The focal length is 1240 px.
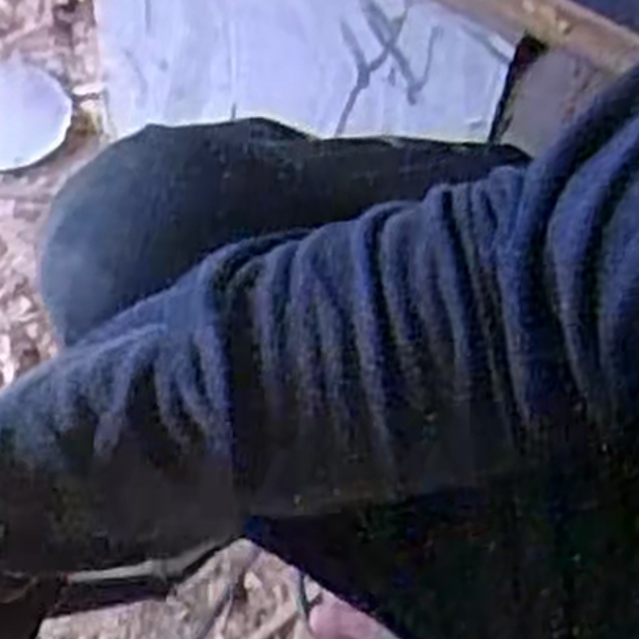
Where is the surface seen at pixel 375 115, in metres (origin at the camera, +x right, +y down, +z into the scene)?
(0.030, -0.113, 0.701)

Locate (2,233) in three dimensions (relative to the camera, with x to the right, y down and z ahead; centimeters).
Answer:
(-21.3, -5.8, 81.6)

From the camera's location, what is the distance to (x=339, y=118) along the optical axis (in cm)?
72.0

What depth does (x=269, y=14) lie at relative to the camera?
0.704 meters

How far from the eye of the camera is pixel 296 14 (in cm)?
68.9

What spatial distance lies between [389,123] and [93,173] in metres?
0.290

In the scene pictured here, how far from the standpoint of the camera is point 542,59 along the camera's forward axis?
625mm

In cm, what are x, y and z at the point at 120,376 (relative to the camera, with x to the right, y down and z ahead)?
(-5.9, 1.7, 36.4)

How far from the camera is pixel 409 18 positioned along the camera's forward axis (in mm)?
642

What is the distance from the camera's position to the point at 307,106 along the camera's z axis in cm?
72.8

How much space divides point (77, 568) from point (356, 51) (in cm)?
38.2

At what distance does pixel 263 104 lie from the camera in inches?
29.55

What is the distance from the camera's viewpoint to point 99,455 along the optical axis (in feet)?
1.173

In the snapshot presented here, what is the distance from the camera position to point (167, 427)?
0.365 m

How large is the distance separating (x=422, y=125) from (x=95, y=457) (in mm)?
378
